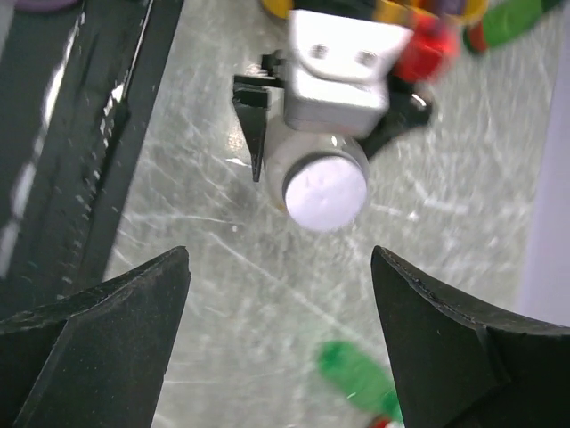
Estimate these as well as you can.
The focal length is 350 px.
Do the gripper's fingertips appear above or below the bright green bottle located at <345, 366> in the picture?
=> In the picture, the gripper's fingertips are above the bright green bottle located at <345, 366>.
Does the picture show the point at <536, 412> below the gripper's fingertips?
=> Yes.
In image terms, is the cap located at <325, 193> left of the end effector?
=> no
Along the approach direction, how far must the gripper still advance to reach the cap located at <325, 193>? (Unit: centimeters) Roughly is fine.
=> 7cm from the fingertips.
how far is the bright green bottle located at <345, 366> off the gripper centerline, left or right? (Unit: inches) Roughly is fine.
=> About 3in to the right.
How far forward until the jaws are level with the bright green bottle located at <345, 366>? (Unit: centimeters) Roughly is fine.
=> That'd be 8cm.
